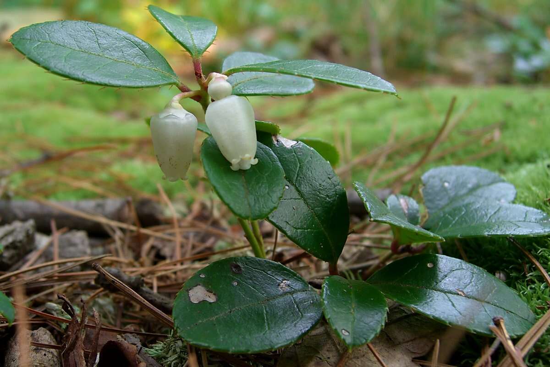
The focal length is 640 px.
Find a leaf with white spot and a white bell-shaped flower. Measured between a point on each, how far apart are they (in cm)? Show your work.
Leaf with white spot: at (453, 293), depth ≈ 10.5 cm
White bell-shaped flower: at (232, 125), depth ≈ 10.2 cm
Offset in the image plane ≈ 4.5 cm
Depth offset = 10.5 − 10.2 = 0.3 cm
Straight-line distance = √(offset in the image plane² + depth offset²) = √(4.5² + 0.3²) = 4.5 cm
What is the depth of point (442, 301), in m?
0.104
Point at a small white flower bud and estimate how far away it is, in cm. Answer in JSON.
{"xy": [173, 140], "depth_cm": 10.5}
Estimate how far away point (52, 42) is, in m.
0.101
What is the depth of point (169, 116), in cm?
10.4
